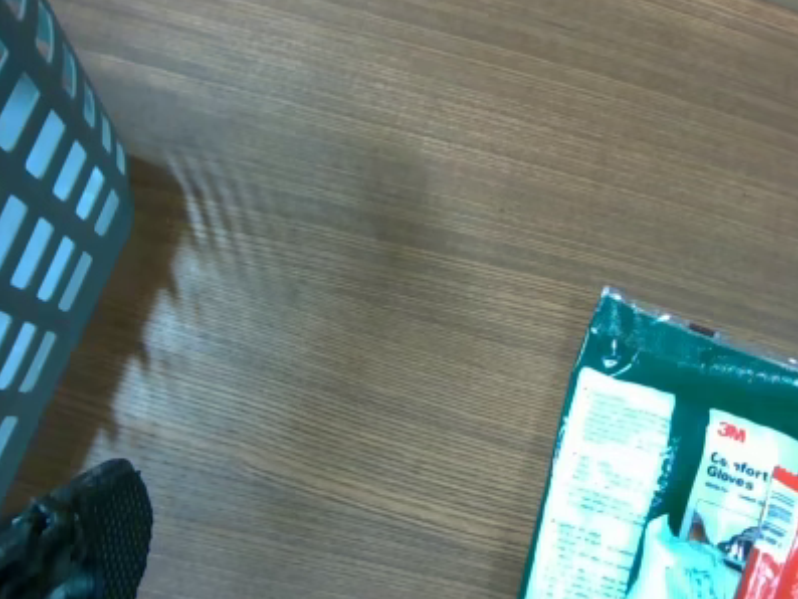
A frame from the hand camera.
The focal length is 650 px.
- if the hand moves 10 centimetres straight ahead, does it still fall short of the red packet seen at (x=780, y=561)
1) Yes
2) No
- 1) Yes
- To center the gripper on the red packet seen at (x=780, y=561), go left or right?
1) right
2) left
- 1) right
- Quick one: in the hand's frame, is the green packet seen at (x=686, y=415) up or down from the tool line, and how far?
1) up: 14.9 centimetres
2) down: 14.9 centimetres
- 2) down: 14.9 centimetres
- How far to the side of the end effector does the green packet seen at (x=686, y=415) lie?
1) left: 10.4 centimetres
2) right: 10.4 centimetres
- 2) right: 10.4 centimetres
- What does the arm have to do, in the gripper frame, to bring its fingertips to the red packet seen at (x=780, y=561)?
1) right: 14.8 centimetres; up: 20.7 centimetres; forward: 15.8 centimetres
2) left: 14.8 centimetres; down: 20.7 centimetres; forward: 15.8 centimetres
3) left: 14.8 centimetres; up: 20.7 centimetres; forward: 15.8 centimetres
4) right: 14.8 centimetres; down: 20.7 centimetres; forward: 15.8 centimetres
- 4) right: 14.8 centimetres; down: 20.7 centimetres; forward: 15.8 centimetres
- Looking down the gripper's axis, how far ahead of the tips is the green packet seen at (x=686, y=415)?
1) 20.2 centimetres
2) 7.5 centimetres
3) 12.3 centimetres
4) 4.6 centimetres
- 1) 20.2 centimetres
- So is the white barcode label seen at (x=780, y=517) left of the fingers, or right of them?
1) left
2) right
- 2) right
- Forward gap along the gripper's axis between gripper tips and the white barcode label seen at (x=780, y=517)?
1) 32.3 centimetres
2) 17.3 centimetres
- 2) 17.3 centimetres
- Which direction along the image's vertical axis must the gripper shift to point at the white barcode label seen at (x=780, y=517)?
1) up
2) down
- 2) down
